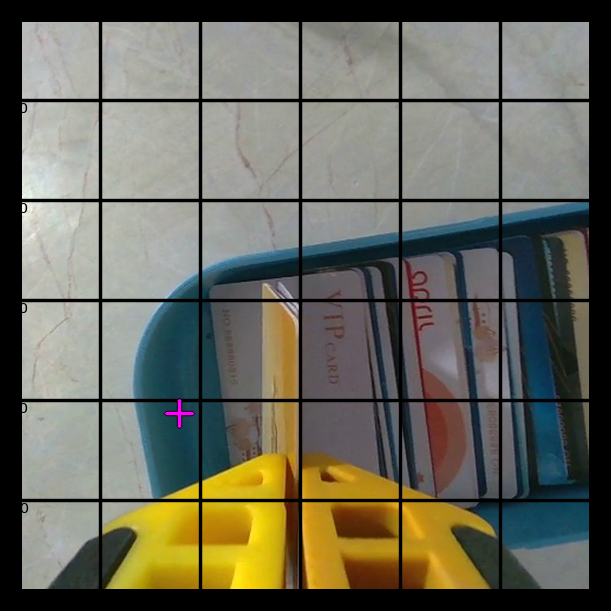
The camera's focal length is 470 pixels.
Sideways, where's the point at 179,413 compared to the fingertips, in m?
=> 0.039 m to the left
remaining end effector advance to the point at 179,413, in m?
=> Around 0.060 m
